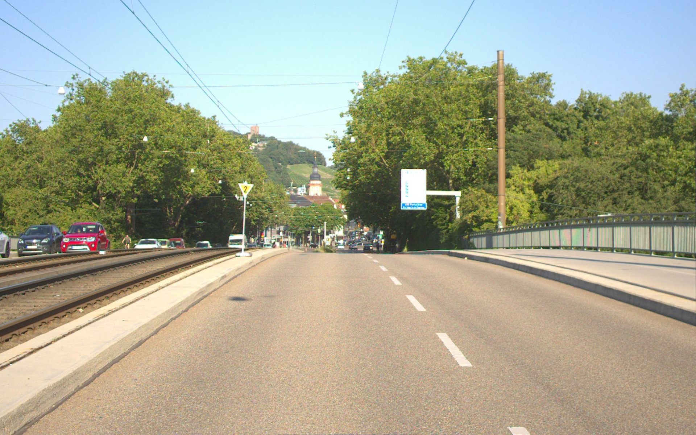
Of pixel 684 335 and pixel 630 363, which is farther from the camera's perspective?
pixel 684 335

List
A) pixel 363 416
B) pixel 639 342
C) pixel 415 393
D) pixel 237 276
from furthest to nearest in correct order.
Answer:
pixel 237 276 > pixel 639 342 > pixel 415 393 > pixel 363 416

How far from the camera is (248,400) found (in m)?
9.45

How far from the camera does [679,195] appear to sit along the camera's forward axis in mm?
75365

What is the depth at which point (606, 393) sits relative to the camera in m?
9.95

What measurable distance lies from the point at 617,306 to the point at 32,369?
35.3 ft

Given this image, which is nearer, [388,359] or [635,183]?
[388,359]

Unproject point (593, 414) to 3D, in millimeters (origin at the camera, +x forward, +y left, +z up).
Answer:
(8935, -1780, -1439)

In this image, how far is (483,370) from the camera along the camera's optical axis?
36.4 feet

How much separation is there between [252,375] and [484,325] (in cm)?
500

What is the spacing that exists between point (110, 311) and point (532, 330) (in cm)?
500

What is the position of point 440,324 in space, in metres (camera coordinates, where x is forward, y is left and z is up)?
(15.11, -1.16, -1.35)

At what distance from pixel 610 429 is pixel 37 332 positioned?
7486 mm

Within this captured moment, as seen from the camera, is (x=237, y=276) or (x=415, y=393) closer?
(x=415, y=393)

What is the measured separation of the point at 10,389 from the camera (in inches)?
344

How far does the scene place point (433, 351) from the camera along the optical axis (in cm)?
1247

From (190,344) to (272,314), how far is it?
3.45 meters

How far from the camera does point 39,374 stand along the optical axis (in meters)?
9.49

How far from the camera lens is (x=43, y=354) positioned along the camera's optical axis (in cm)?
1070

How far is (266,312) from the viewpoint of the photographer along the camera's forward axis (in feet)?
53.9

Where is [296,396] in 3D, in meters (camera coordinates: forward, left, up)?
(9.57, 0.38, -1.40)

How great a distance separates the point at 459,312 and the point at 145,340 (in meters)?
5.58

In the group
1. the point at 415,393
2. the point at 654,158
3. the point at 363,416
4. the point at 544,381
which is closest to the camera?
the point at 363,416
